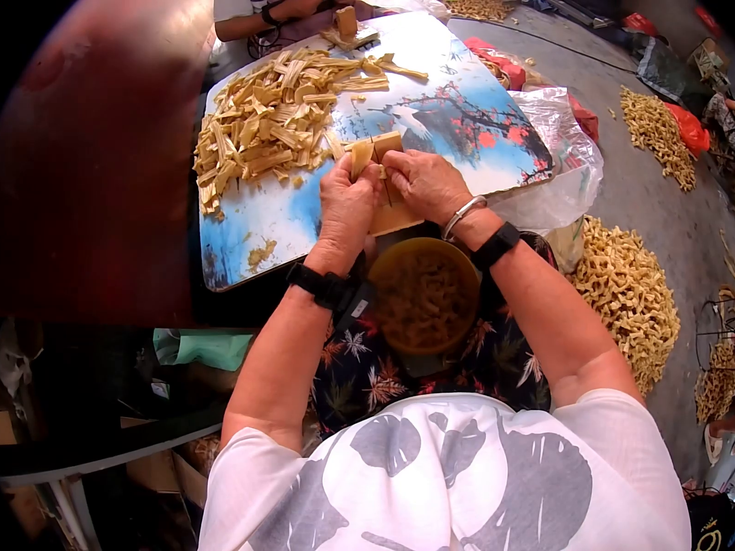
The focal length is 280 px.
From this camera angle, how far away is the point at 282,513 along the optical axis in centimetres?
15.7

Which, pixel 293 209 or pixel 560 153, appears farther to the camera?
pixel 560 153

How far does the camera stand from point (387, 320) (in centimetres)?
65.2

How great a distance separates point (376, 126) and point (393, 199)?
147mm

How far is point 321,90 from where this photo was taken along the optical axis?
435 mm

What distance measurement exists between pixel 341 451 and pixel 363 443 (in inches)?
0.92

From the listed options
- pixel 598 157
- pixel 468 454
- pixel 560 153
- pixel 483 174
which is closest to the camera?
pixel 468 454

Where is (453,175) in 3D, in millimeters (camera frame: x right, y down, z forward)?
(96, -116, 300)

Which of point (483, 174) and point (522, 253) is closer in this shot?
point (522, 253)

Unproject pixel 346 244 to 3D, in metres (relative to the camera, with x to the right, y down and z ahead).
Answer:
(-0.022, -0.033, 0.297)

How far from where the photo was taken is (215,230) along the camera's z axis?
1.413ft

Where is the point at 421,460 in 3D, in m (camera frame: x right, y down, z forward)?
(0.045, 0.158, 0.202)

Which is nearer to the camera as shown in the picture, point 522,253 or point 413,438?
point 413,438

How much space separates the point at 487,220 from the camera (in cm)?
27.5

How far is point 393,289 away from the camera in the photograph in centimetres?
66.8

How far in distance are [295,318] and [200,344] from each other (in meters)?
0.46

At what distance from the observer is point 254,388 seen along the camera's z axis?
253 mm

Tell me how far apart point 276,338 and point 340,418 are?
8.10 inches

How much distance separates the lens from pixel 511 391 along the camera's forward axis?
373 millimetres

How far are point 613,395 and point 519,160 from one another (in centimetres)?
34.8

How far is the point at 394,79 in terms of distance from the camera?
427 mm

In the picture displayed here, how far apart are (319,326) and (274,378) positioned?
0.07 metres

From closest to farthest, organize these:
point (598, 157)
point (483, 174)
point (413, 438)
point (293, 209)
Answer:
point (413, 438), point (483, 174), point (293, 209), point (598, 157)
